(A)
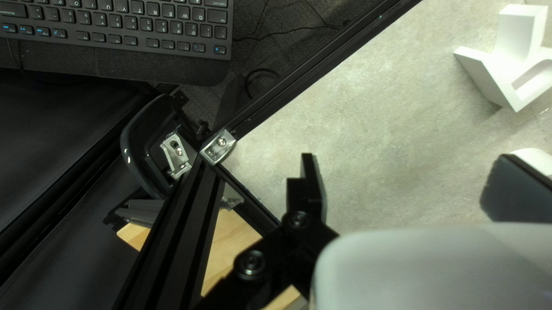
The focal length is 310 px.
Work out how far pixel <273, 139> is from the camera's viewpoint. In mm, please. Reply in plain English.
From where the picture was taken, pixel <273, 139> is about 310 millimeters away.
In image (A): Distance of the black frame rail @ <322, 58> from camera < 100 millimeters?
Nope
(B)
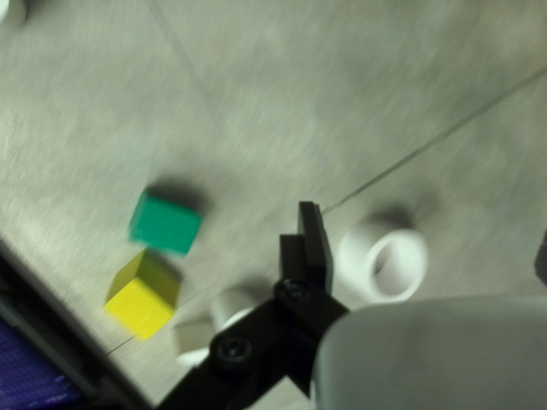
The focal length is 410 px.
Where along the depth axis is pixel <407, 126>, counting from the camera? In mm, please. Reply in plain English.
The distance from the camera to pixel <407, 126> comes out to 354 millimeters.
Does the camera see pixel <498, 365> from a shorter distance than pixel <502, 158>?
Yep
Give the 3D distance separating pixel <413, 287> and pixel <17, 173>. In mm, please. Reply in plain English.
From pixel <413, 287> to pixel <17, 173> it is 312 millimeters.
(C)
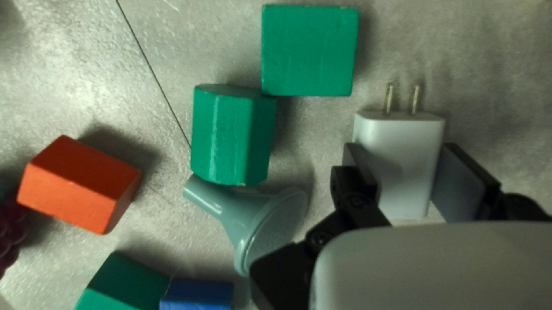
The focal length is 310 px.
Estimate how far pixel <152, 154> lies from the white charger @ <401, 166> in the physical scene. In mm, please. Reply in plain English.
The white charger @ <401, 166> and pixel <152, 154> are 134 millimeters apart.
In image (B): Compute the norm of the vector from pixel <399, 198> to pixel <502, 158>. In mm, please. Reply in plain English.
Going straight from pixel <399, 198> to pixel <502, 158> covers 119 millimeters.
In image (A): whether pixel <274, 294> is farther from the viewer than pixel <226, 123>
Nope
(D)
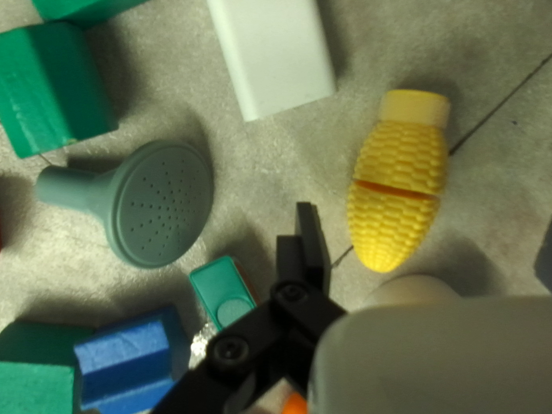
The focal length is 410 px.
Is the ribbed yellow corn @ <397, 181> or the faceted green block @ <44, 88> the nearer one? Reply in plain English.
Of the two, the ribbed yellow corn @ <397, 181> and the faceted green block @ <44, 88>, the one nearest the camera is the faceted green block.
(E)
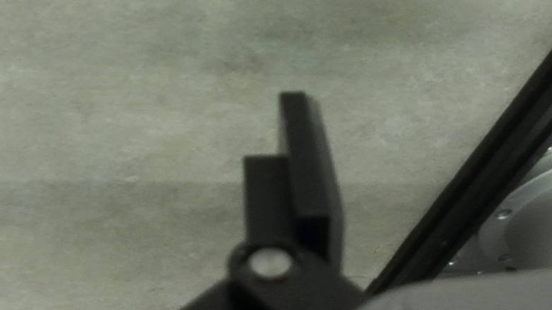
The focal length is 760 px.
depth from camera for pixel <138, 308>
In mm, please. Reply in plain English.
From where the picture was taken, pixel <138, 308> is about 470 millimeters away.
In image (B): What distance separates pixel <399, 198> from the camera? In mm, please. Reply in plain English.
The picture puts pixel <399, 198> at a depth of 368 millimeters.
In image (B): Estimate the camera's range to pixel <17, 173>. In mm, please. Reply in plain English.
Looking through the camera, pixel <17, 173> is about 263 millimeters away.
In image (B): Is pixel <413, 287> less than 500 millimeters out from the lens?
Yep
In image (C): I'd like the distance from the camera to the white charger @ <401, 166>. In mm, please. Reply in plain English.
In camera coordinates, the white charger @ <401, 166> has a depth of 153 millimeters.
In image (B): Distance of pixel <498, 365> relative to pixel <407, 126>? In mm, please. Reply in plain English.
Measured in 3D, the distance from pixel <407, 126> to pixel <498, 365> is 311 millimeters.
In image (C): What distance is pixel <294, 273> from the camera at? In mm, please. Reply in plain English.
Pixel <294, 273> lies at roughly 96 millimeters from the camera.
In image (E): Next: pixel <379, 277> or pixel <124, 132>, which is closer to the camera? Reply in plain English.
Of pixel <379, 277> and pixel <124, 132>, nearest the camera position is pixel <124, 132>.
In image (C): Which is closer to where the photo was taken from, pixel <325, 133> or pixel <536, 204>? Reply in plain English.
Checking pixel <325, 133> against pixel <536, 204>, the one with less depth is pixel <536, 204>.
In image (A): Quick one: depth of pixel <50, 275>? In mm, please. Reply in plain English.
The depth of pixel <50, 275> is 474 millimeters.
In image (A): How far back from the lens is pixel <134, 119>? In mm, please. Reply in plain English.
The camera sees pixel <134, 119> at a depth of 319 millimeters.
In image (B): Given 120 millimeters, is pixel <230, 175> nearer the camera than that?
Nope
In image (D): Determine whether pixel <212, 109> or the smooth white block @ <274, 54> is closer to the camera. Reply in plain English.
Between the smooth white block @ <274, 54> and pixel <212, 109>, the nearer to the camera turns out to be the smooth white block @ <274, 54>.
